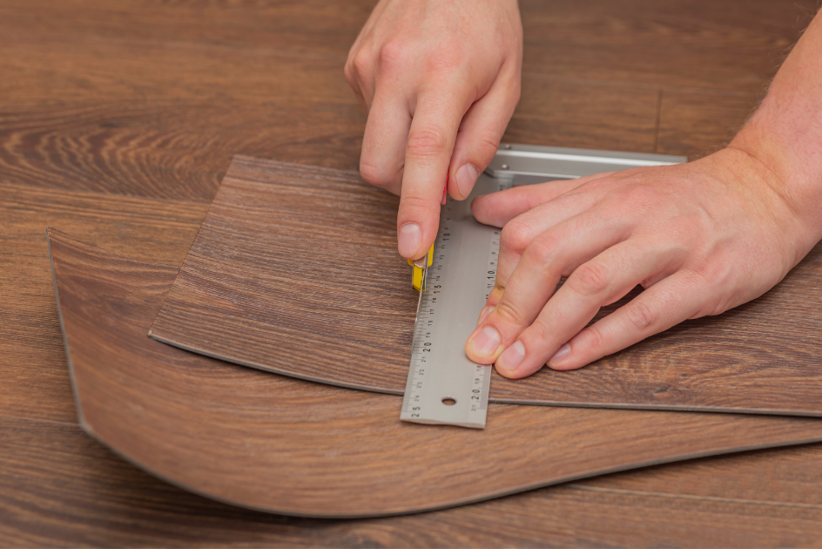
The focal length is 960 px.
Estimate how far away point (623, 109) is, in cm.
67.6
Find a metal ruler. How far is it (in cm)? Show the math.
Pixel: (475, 281)
Edge pixels: (405, 419), (551, 147)
Apparent span = sqrt((551 - 405)^2 + (419 - 147)^2) = 309 px
Real span: about 16.5 cm
Depth = focal length * real span / apparent span = 960 * 16.5 / 309 = 51.3 cm
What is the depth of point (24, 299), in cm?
52.0
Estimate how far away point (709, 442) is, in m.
0.451
